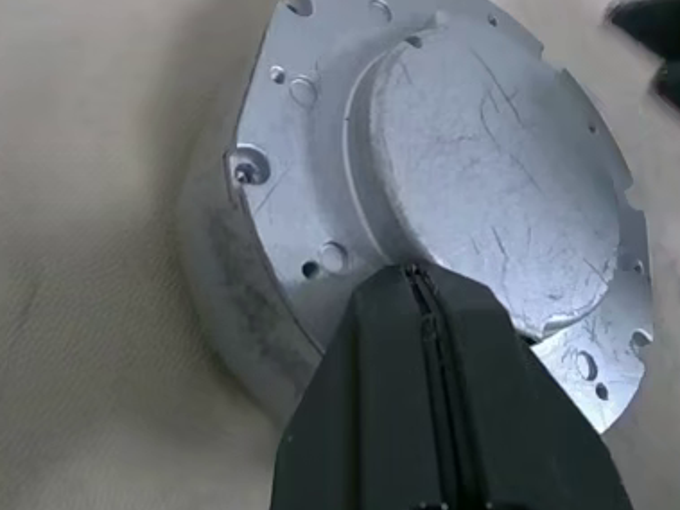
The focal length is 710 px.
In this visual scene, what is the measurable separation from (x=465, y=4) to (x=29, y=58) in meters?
0.085

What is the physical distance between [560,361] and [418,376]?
6.2 cm

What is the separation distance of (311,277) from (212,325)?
0.023 metres

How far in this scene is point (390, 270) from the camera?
0.100 m

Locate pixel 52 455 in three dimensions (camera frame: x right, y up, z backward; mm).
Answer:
(-40, -28, -99)

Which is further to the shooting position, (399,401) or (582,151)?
(582,151)

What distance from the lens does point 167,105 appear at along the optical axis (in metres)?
0.129

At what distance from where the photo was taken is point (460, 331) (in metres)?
0.073

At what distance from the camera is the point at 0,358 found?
100mm

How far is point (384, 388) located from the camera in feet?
0.218

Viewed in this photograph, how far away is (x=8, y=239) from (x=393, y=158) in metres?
0.059

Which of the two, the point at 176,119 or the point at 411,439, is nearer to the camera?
the point at 411,439

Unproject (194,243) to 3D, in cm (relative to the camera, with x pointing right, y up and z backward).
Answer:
(-2.3, 0.2, -11.3)

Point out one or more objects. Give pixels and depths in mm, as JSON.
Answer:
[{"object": "motor housing", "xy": [250, 307], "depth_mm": 103}]

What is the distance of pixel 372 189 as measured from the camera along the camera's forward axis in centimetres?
10.7

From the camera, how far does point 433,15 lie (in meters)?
0.136

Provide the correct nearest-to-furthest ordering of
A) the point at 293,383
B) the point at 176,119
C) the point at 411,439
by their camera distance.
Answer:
the point at 411,439 → the point at 293,383 → the point at 176,119

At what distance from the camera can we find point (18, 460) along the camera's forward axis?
0.097 meters
